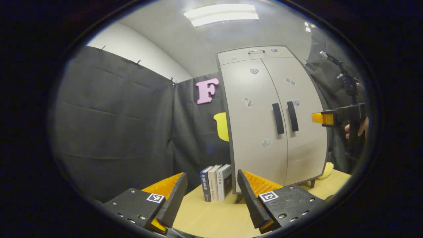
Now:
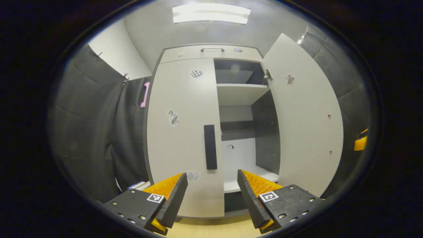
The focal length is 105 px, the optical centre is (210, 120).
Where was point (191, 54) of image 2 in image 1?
[242, 56]
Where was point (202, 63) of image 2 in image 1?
[254, 63]
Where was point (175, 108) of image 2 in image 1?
[248, 96]
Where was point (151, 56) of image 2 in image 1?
[186, 60]
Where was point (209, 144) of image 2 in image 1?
[277, 116]
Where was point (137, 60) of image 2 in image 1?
[174, 66]
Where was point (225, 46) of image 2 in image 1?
[263, 48]
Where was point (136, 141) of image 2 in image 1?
[198, 133]
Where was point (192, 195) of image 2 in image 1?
[264, 160]
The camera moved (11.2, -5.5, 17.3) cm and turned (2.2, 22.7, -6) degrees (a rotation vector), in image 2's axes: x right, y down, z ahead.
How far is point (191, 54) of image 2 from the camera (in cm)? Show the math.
Same point in image 1: (242, 56)
Lens distortion: too large to triangulate
Estimated depth ~ 39.9 cm
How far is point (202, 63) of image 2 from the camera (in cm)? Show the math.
Same point in image 1: (254, 63)
Lens distortion: too large to triangulate
Estimated depth ~ 38.0 cm
